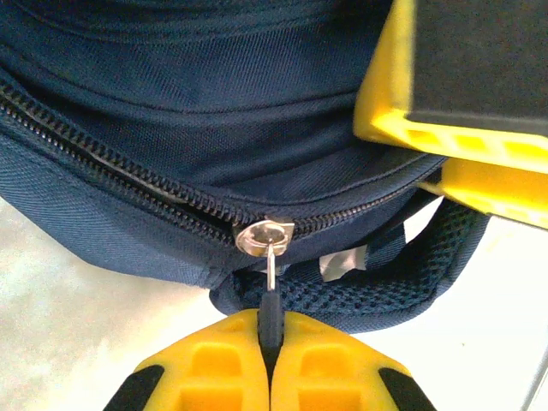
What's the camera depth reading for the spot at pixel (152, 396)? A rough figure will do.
55 mm
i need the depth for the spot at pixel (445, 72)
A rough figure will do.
65 mm
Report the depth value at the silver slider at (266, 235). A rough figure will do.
94 mm
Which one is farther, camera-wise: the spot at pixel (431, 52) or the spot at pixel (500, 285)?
the spot at pixel (500, 285)
